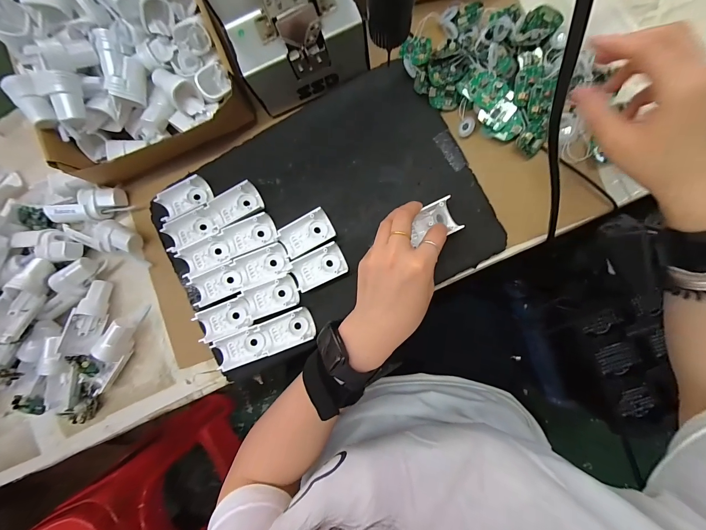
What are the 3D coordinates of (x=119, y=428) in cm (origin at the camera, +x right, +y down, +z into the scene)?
(-28.6, 19.9, 38.4)

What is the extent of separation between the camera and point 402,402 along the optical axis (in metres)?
0.386

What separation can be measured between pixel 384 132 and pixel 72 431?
0.514 m

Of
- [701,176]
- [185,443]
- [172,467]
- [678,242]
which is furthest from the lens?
[185,443]

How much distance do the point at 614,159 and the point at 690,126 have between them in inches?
1.73

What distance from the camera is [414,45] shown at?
0.348 meters

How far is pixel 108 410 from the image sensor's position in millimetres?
388

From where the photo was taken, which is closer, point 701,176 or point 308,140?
point 701,176

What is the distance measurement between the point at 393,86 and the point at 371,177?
0.338 ft

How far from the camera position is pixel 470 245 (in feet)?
1.083

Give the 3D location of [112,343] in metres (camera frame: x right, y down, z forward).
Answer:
(-0.271, 0.088, 0.353)

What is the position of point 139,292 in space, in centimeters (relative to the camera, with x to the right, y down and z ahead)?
(-26.2, 3.4, 38.6)

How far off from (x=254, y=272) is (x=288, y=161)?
0.433 feet

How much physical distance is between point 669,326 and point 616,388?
32.9 cm

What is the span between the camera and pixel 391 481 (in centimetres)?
24.6

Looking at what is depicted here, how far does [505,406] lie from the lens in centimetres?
39.1

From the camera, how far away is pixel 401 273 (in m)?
0.254

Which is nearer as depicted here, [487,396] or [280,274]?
[280,274]

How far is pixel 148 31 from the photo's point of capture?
32.1 centimetres

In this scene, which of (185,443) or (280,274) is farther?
(185,443)

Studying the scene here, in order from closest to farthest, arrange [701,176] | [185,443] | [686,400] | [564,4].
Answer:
[701,176], [686,400], [564,4], [185,443]

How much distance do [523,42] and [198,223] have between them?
0.383 meters

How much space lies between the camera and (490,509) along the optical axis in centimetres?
21.4
